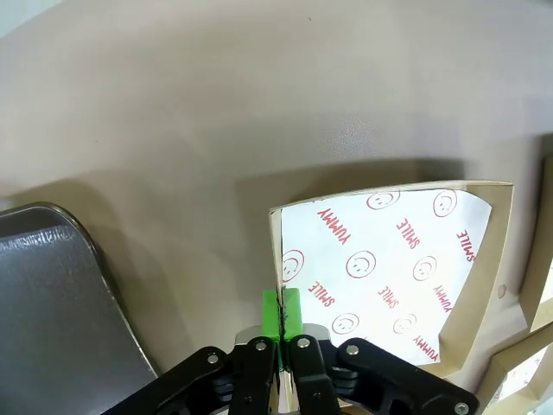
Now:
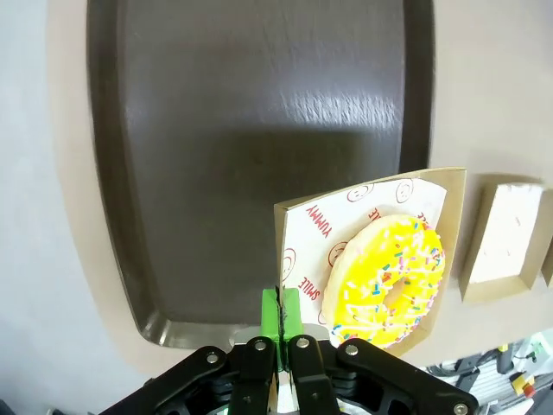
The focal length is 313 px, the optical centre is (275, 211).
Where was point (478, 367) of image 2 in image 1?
out of view
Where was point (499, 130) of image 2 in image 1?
hidden
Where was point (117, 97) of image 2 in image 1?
out of view
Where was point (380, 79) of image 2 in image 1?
[114, 349]
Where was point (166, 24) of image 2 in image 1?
out of view
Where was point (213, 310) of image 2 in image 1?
out of view
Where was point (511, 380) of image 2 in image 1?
out of view
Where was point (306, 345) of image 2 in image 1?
on the gripper
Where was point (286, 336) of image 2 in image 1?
on the gripper
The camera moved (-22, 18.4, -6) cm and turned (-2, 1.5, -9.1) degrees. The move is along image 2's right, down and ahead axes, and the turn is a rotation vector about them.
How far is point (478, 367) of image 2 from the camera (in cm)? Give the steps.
Same point in image 1: out of view, so can't triangulate
Depth ≈ 63.5 cm
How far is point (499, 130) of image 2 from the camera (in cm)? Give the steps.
Same point in image 1: hidden, so can't triangulate
Depth ≈ 26.2 cm
